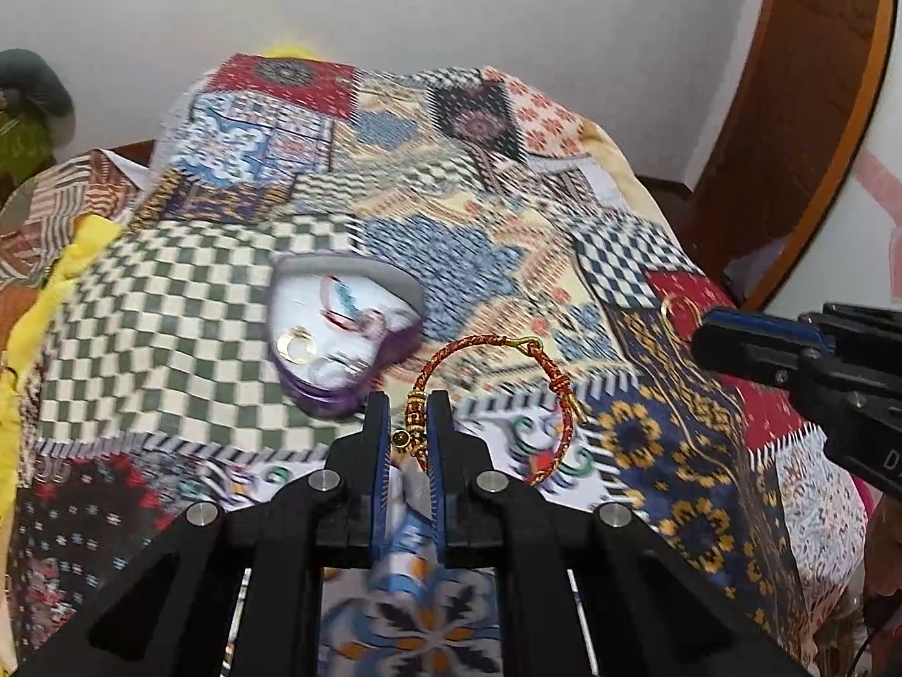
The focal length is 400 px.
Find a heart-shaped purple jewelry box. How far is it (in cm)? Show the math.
Location: (339, 332)
Edge pixels: (268, 328), (420, 344)
Size in pixels = sqrt((420 - 268)^2 + (344 - 328)^2) = 153 px
Real size ≈ 9.2 cm
Depth = focal length * real size / size in pixels = 400 * 9.2 / 153 = 24.1 cm
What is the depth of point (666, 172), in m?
1.78
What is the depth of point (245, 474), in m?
0.18
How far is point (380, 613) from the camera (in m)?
0.12
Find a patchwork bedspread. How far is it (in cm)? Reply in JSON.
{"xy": [474, 224], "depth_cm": 34.5}
